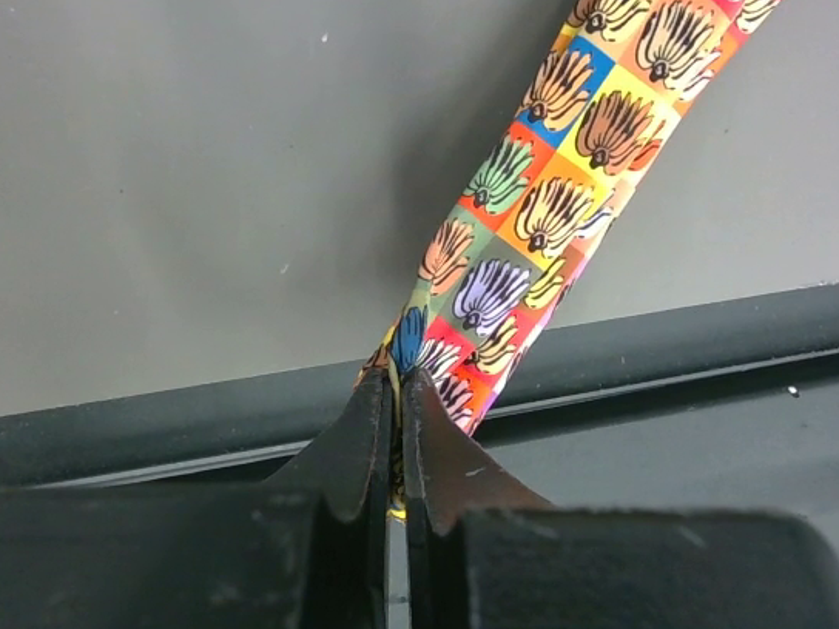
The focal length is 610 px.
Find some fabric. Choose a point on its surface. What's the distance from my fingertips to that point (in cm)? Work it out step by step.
Where the fingertips would meet: at (388, 383), depth ≈ 14.9 cm
Fabric: at (670, 6), depth ≈ 12.8 cm
Forward = object depth - fingertip depth = 12.8 - 14.9 = -2.1 cm
Right of the fingertips ≈ 6.1 cm
Down from the fingertips ≈ -8.4 cm
Straight-line distance = √(forward² + right² + down²) = √((-2.1)² + 6.1² + (-8.4)²) = 10.6 cm
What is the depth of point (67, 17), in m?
0.142
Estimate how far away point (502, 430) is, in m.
0.214
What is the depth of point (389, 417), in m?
0.112
